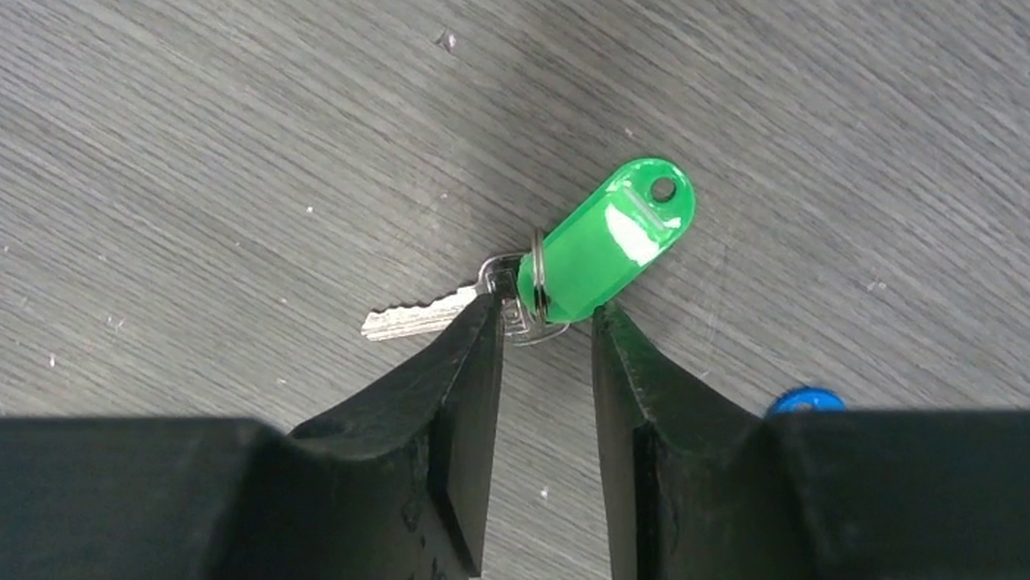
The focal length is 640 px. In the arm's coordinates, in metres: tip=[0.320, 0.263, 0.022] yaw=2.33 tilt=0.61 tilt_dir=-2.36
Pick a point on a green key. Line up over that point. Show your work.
Green key: at (603, 244)
Going straight down, the gripper lands at: (544, 304)
Error right in the picture ≈ 0.014 m
Error up in the picture ≈ 0.017 m
Picture right, in the arm's axes = (cos(yaw), sin(yaw)) = (cos(2.33), sin(2.33)) = (-0.688, 0.725)
Picture up, in the arm's axes = (-sin(yaw), cos(yaw)) = (-0.725, -0.688)
Move = error right · picture right + error up · picture up = 0.014 · (-0.688, 0.725) + 0.017 · (-0.725, -0.688) = (-0.022, -0.002) m
Target = tip + move = (0.320, 0.263) + (-0.022, -0.002) = (0.298, 0.261) m
Distance to move = √((-0.022)² + (-0.002)²) = 0.022 m
Lined up already (within 0.02 m)? 0.022 ≥ 0.02, so no
